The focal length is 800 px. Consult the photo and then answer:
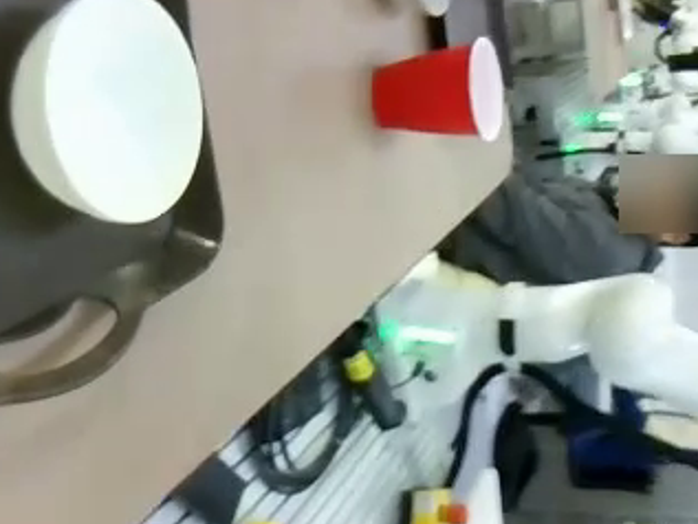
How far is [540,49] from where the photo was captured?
2914 mm

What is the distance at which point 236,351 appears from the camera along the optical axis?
0.544 m

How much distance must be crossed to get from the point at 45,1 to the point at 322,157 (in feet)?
1.051

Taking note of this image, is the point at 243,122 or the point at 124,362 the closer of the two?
the point at 124,362

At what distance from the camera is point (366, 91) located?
74.2 centimetres

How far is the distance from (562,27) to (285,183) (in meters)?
2.531

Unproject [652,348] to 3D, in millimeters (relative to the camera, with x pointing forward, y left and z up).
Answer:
(1002, -402, -115)

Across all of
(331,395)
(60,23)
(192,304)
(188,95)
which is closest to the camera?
(60,23)

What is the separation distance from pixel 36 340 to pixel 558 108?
278.7 centimetres

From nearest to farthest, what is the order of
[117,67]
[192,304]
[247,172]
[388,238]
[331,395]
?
[117,67] → [192,304] → [247,172] → [388,238] → [331,395]

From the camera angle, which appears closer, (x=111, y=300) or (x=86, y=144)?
(x=86, y=144)

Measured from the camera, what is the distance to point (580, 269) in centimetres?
199.8

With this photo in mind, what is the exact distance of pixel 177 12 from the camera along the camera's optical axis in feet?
1.462

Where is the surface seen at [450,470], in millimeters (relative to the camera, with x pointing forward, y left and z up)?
(1356, -176, -363)

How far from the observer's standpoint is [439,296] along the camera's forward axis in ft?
3.778

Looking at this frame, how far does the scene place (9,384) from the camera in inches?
13.11

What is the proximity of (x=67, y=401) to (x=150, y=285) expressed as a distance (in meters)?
0.079

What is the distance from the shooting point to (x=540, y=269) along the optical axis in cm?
195.3

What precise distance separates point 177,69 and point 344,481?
0.733 metres

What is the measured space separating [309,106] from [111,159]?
310 millimetres

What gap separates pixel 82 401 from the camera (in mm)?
409

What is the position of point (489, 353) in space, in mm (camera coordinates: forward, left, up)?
(1133, -202, -132)

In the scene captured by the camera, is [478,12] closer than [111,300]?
No
